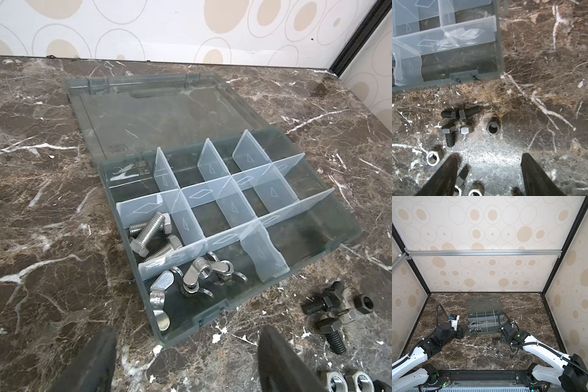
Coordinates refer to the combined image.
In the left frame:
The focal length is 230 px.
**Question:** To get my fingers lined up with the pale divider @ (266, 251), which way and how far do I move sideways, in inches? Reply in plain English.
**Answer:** Measured left/right from the fingertips, the pale divider @ (266, 251) sits 3.7 inches right.

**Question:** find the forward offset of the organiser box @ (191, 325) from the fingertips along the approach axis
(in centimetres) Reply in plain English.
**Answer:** Moving straight along its axis, the tool tip reaches the level of the organiser box @ (191, 325) after 7.7 centimetres.

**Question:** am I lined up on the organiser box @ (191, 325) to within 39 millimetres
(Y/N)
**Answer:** N

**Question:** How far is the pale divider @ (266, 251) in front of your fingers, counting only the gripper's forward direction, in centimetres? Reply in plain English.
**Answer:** Ignoring sideways offset, the pale divider @ (266, 251) is ahead of the fingertips along the gripper's axis by 15.8 centimetres.

